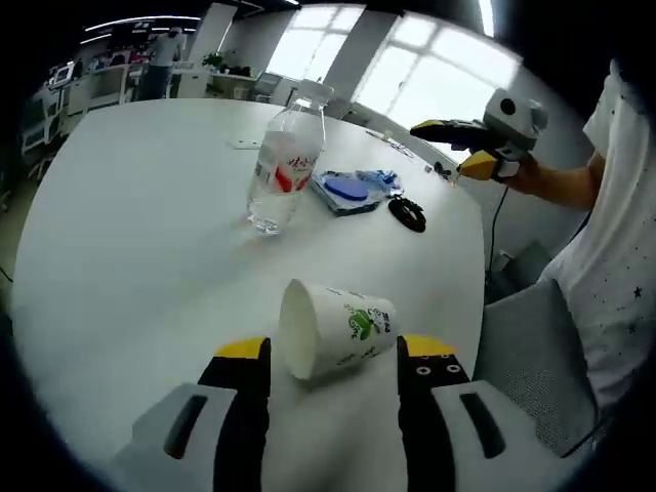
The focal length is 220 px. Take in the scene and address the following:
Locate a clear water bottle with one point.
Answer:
(282,169)

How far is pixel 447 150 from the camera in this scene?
6.879 ft

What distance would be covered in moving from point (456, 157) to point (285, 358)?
103.44 inches

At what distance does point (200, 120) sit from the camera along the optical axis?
438 mm

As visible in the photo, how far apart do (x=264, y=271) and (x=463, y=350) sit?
0.286m

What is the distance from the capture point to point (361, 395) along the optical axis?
152 millimetres

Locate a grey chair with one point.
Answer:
(533, 349)

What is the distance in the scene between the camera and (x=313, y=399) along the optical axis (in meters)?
0.136

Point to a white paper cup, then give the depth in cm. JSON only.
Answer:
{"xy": [333, 326], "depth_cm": 12.6}

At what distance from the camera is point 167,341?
4.51 inches

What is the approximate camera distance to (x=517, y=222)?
5.681ft

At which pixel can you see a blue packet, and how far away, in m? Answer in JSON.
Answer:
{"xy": [354, 190], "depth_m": 0.422}

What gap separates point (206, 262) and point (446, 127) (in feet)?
0.989

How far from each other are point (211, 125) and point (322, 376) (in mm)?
589

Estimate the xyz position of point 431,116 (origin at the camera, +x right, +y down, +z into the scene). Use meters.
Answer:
(1.155, -1.522, 2.067)

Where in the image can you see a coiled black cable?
(408,213)

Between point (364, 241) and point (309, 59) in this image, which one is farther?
point (309, 59)

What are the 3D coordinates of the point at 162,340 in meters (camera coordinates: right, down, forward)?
(-0.131, 0.074, 0.113)

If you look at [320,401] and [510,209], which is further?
[510,209]

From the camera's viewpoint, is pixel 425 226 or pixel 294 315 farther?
pixel 425 226

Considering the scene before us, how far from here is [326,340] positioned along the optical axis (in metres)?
0.118

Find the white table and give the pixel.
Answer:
(133, 256)

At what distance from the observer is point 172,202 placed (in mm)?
212
